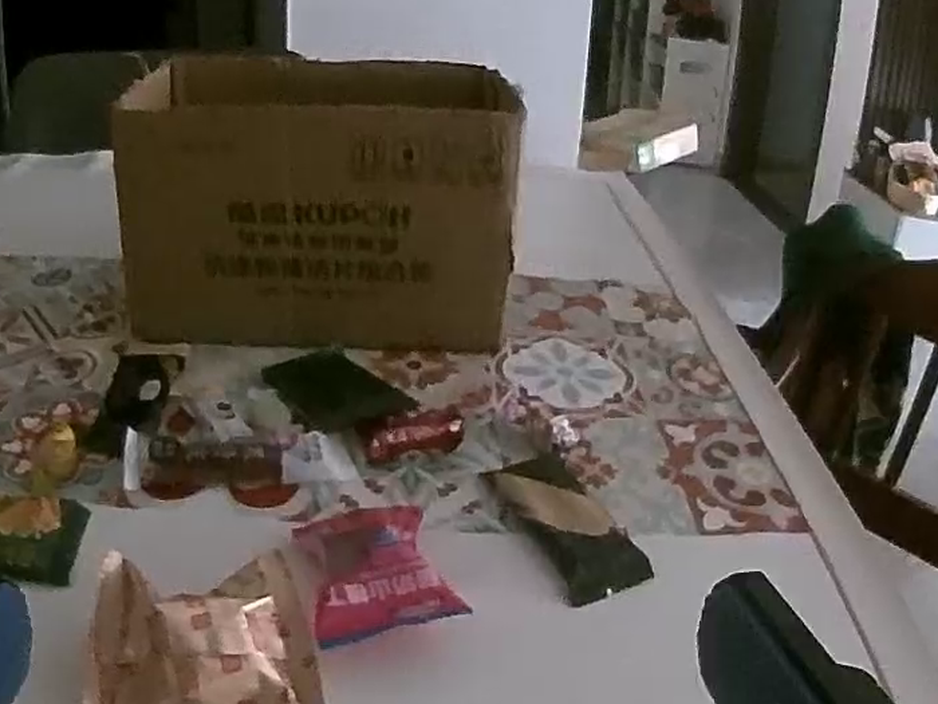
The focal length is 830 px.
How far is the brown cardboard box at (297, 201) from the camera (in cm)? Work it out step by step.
Real span ≈ 22.7 cm
Opposite edges: (118, 195), (514, 210)
Span in the image = sqrt((514 - 118)^2 + (210 - 195)^2) = 396 px
Distance = focal length * real span / span in the image = 830 * 22.7 / 396 = 47.6 cm
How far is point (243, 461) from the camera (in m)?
0.39
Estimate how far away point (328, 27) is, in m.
1.55
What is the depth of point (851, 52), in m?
2.28
